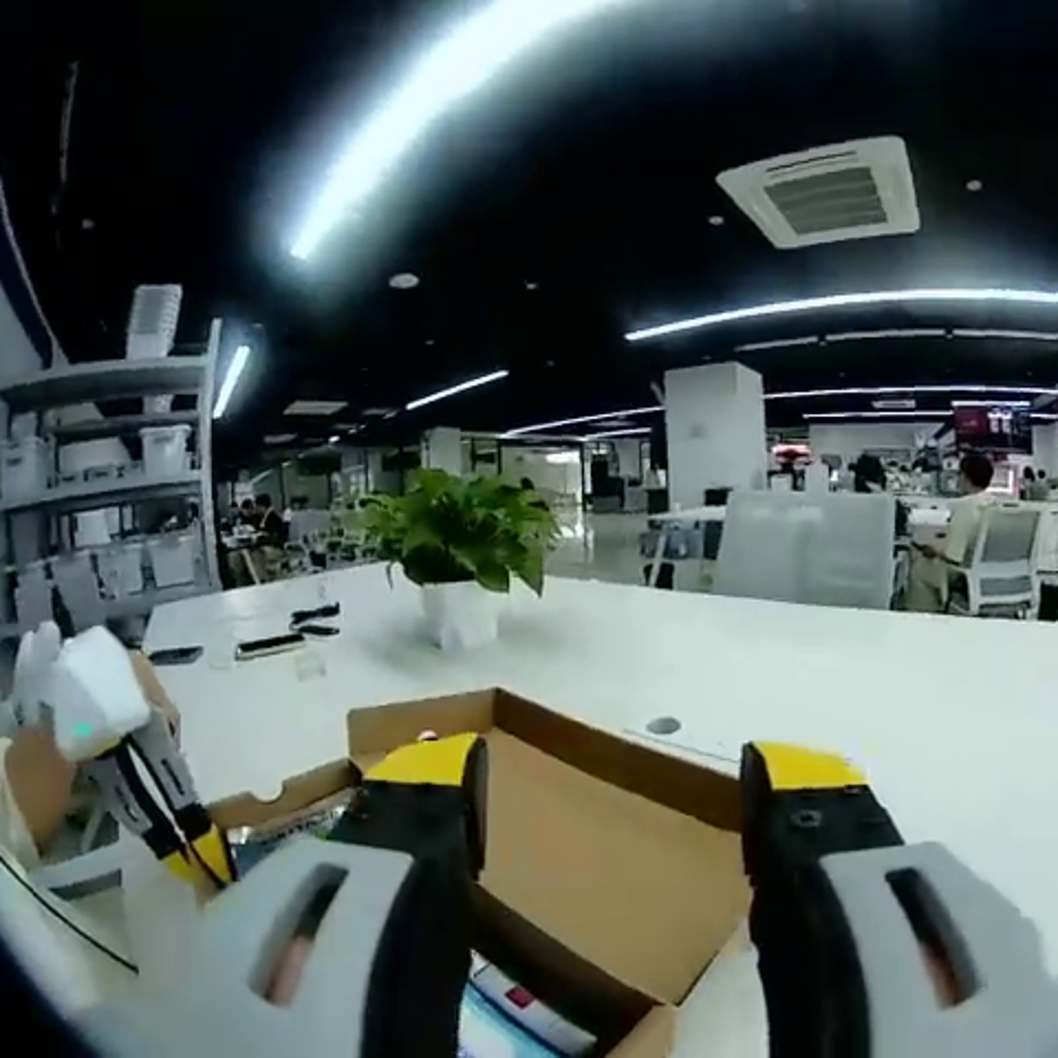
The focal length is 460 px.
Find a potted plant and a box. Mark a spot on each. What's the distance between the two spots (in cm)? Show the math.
Potted plant: pixel (461, 534), depth ≈ 75.2 cm
Box: pixel (613, 887), depth ≈ 19.7 cm
Difference in the image plane ≈ 30.7 cm
Depth difference = 75.2 − 19.7 = 55.5 cm
Straight-line distance = √(difference in the image plane² + depth difference²) = √(30.7² + 55.5²) = 63.4 cm
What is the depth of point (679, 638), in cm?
82.6
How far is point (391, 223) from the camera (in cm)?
202.7
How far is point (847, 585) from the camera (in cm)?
96.1
